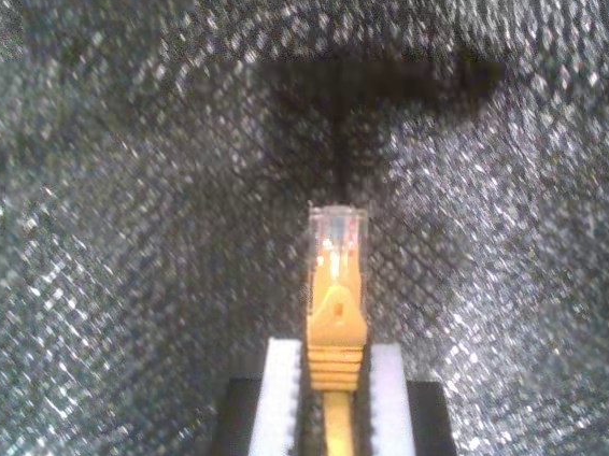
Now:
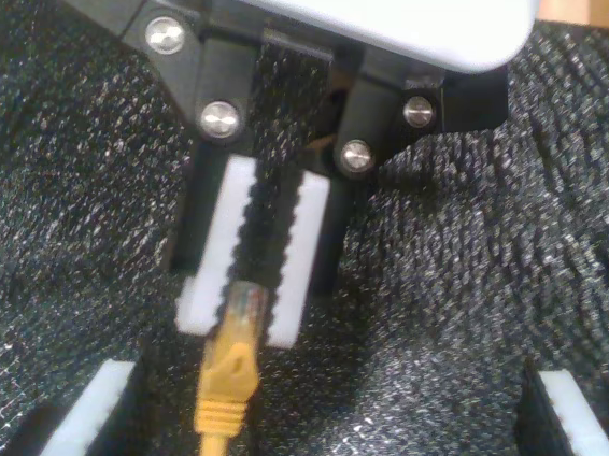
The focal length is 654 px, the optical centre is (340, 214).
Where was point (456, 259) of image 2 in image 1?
[561, 41]
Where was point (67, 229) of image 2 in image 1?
[70, 72]
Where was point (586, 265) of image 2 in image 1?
out of view
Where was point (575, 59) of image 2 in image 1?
out of view
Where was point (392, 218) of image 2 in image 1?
[470, 0]
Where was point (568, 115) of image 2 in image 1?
out of view
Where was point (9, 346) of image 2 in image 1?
[32, 219]
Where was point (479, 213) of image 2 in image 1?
out of view
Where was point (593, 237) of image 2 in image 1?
out of view
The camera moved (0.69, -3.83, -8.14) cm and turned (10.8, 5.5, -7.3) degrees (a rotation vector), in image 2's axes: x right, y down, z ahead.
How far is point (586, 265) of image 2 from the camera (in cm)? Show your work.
In image 1: out of view, so can't triangulate
Depth ≈ 42.0 cm
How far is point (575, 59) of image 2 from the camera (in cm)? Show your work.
In image 1: out of view, so can't triangulate
Depth ≈ 44.2 cm
